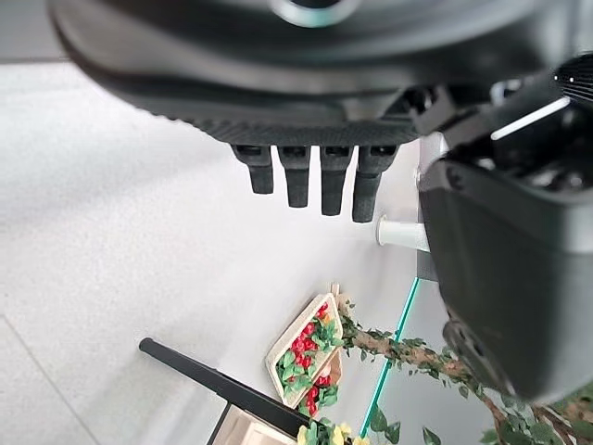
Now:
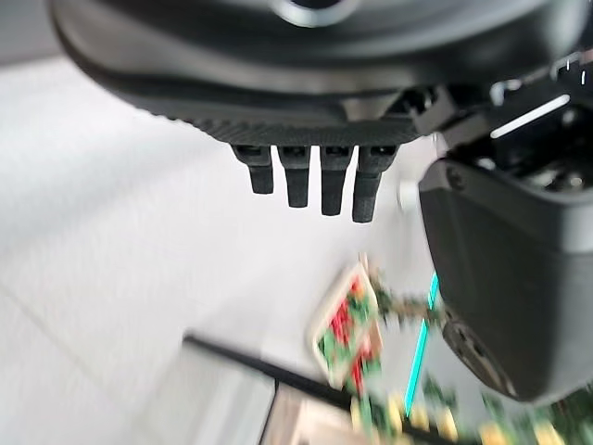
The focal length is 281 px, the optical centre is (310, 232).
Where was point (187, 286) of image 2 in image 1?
[155, 290]
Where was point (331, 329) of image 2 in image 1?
[292, 353]
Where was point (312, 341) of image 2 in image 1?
[272, 363]
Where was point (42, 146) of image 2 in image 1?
[39, 138]
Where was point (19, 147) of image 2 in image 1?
[17, 136]
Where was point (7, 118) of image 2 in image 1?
[11, 107]
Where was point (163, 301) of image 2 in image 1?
[127, 303]
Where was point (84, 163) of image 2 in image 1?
[76, 159]
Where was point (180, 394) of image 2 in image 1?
[127, 400]
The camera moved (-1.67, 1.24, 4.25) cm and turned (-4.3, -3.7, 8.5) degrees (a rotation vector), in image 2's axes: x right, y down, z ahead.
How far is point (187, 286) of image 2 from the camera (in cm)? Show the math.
Same point in image 1: (155, 290)
Lens distortion: small
Without the rotation = (155, 290) rotated by (4.3, 3.7, -8.5) degrees = (188, 287)
Parallax in x = 188 - 187 = 1 px, too small to triangulate
Estimated depth ≈ 73.5 cm
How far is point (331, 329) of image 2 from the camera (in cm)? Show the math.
Same point in image 1: (292, 353)
Lens distortion: small
Without the rotation = (292, 353) rotated by (4.3, 3.7, -8.5) degrees = (326, 329)
Parallax in x = 326 - 331 = -5 px, too small to triangulate
Estimated depth ≈ 121.8 cm
